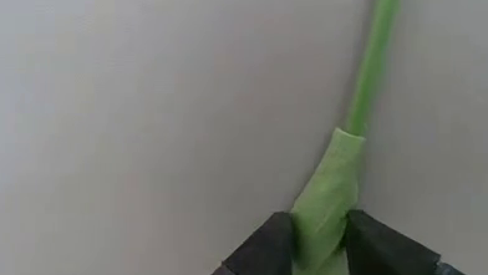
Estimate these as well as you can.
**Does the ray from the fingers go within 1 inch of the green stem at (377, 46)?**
No

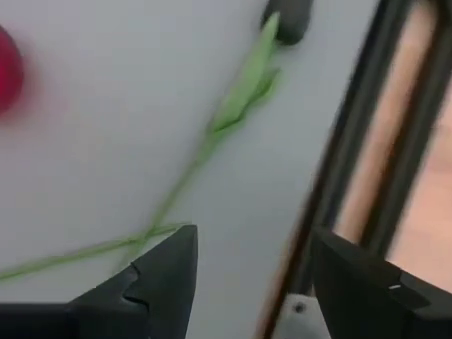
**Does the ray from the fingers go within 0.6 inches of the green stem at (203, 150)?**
No

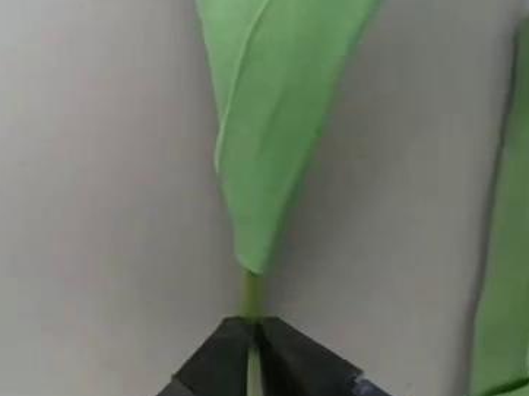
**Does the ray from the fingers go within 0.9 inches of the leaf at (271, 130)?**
No

